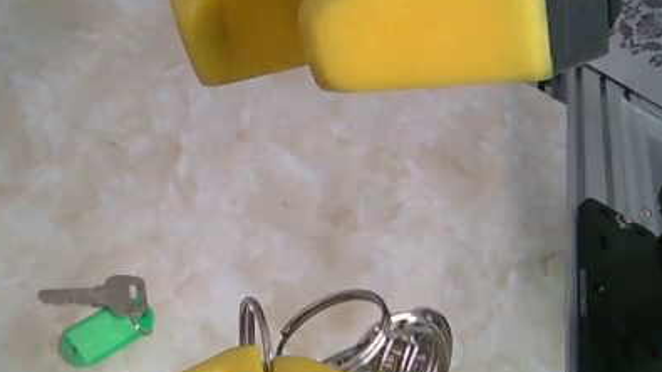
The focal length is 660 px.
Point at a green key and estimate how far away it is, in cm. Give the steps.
Location: (103, 334)
Edges: (96, 313), (118, 351)
Size in the image = sqrt((118 - 96)**2 + (351 - 313)**2) = 44 px
Actual size ~ 2.2 cm
Depth = focal length * actual size / size in the image = 660 * 2.2 / 44 = 33.0 cm
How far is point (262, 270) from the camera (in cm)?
38.4
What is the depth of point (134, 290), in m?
0.344
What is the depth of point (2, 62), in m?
0.408
